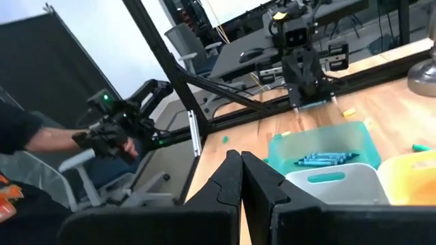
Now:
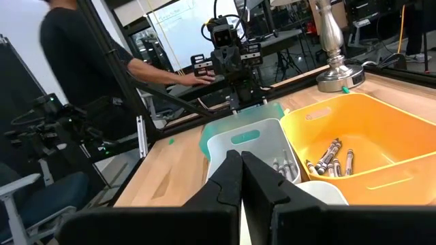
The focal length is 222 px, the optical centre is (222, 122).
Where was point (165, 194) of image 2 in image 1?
hidden
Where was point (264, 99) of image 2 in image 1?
[333, 95]
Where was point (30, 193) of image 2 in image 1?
[94, 157]
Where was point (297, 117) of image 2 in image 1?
[399, 165]
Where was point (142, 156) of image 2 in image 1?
[196, 154]
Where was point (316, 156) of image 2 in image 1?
hidden
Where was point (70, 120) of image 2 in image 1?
[125, 114]
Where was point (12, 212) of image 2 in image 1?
[85, 178]
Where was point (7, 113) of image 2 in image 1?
[65, 84]
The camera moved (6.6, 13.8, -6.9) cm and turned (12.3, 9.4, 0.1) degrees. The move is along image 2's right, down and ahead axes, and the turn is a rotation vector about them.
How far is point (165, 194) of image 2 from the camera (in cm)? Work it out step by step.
Same point in image 1: hidden, so can't triangulate
Depth ≈ 45.8 cm
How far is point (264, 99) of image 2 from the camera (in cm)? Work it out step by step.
Same point in image 1: (333, 95)
Lens distortion: small
With the camera's turn undone = (333, 95) rotated by (-12.3, -9.4, -0.1) degrees = (290, 143)
Parallax in y = 143 - 99 = 44 px
Pixels from centre = 143 - 122 = 21 px
Depth = (focal length * move down - pixels from centre * move ahead) / parallax = (222 * 13.8 - 21 * (-6.9)) / 44 = (3063.6 - (-144.9)) / 44 = 3208.5 / 44 = 72.9 cm
